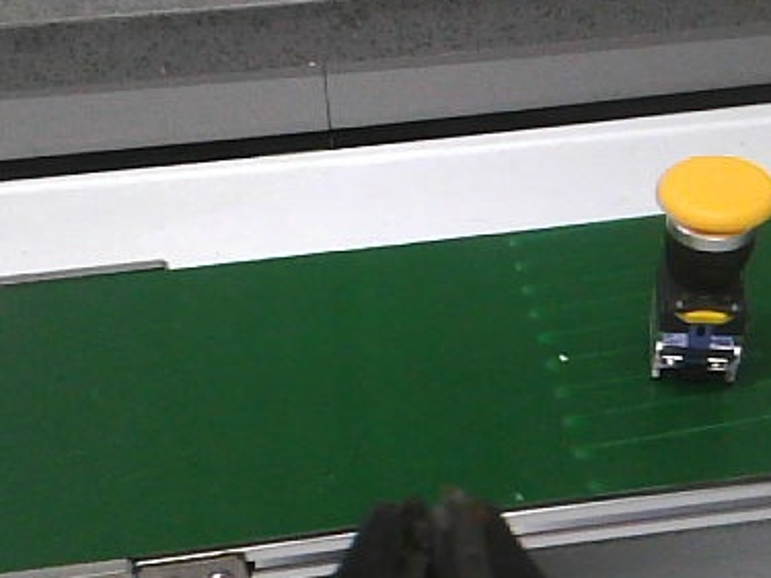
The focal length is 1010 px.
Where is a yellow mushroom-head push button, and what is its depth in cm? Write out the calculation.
Pixel: (718, 198)
Endpoints: (711, 376), (718, 156)
Size in pixels = √((718 − 711)² + (376 − 156)²) = 220 px
Actual size ≈ 7.6 cm
Distance = focal length × actual size ÷ size in pixels = 1010 × 7.6 ÷ 220 = 34.9 cm
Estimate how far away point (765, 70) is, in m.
0.628
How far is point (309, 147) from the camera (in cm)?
63.6
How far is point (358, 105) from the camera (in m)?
0.613
